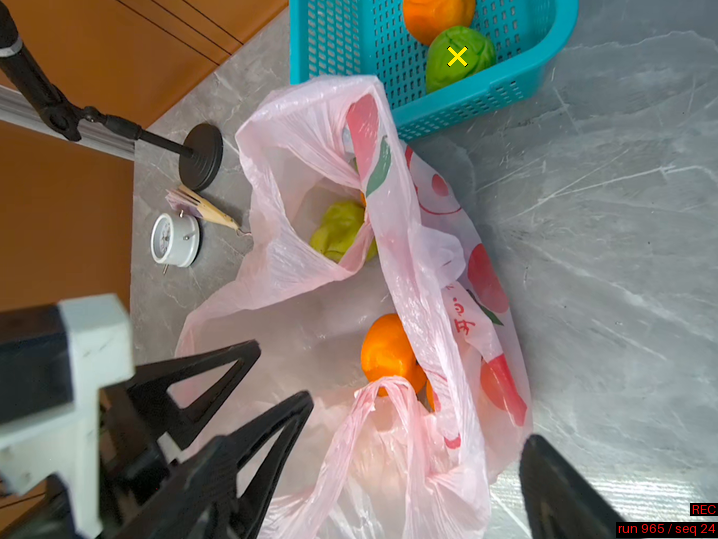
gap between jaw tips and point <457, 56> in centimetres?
31.5 cm away.
